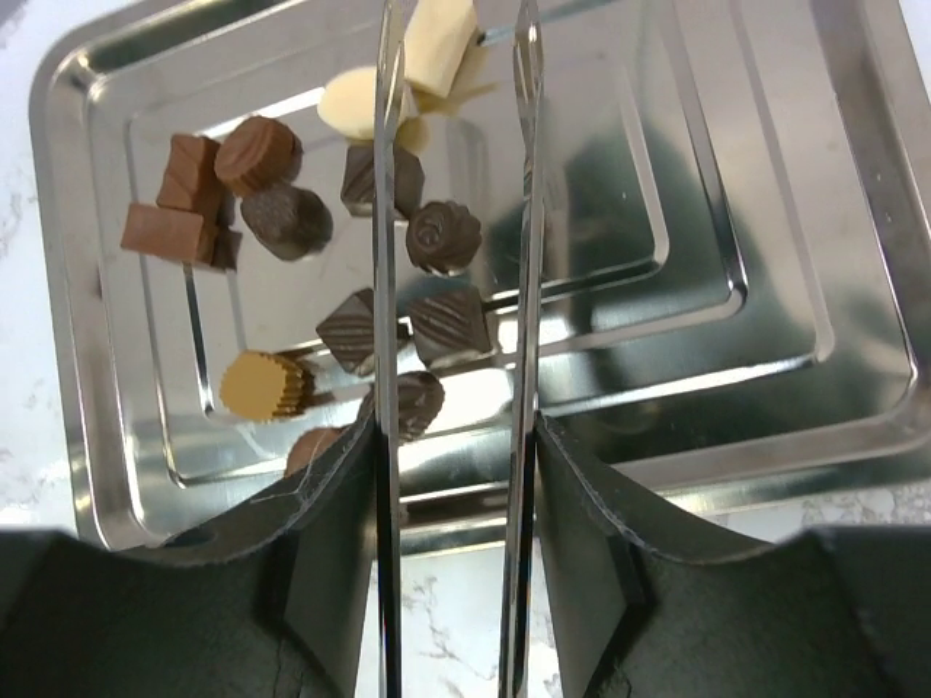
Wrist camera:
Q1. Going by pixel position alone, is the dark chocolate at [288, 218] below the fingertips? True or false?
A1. false

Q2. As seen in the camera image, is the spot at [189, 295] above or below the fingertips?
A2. above

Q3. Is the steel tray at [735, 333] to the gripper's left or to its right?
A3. right

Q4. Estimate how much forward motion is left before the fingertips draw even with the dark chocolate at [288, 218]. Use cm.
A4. roughly 10.4 centimeters

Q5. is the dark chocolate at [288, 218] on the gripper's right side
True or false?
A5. false

